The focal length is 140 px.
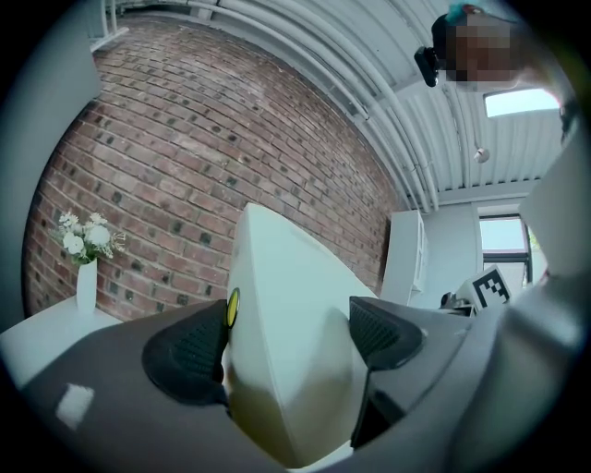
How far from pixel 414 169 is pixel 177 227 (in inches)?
80.64

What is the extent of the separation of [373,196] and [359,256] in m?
0.57

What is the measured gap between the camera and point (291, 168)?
25.60 inches

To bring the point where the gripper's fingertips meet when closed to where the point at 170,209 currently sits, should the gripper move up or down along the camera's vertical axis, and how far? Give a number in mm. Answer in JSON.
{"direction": "up", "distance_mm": 137}

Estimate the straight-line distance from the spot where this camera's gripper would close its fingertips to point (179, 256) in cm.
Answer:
48.2

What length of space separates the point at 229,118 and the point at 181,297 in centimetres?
74.4

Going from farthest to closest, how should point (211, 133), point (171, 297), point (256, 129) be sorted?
point (256, 129) → point (211, 133) → point (171, 297)

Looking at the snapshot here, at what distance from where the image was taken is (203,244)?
440 mm

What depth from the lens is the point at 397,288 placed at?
926 mm

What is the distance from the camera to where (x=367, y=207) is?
1.03 m

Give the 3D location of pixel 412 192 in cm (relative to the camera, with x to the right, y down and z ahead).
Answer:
(162.2, -56.2, 151.5)

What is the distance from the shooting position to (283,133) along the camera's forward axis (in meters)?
0.63

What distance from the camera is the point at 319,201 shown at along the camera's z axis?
742 millimetres

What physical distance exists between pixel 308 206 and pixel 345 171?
46.3 cm

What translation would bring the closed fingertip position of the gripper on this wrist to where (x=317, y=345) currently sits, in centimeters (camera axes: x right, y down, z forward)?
(0.6, 0.9, -4.5)

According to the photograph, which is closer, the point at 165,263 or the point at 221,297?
the point at 165,263

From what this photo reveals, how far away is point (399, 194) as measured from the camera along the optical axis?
62.69 inches

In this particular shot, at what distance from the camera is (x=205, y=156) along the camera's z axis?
0.44 metres

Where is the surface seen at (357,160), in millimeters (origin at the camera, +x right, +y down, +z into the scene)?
(535, -606, 1010)

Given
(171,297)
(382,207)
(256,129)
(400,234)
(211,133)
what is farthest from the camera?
(382,207)

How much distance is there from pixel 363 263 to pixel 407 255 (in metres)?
0.42

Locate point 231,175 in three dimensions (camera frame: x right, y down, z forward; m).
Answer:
(-0.239, -0.226, 0.497)

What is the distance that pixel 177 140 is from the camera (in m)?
0.38

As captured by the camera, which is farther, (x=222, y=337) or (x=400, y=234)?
(x=400, y=234)

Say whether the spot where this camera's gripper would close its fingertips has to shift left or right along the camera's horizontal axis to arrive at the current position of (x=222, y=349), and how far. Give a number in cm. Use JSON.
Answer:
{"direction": "left", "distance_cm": 5.0}

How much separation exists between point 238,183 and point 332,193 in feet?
1.78

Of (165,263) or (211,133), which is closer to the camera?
(165,263)
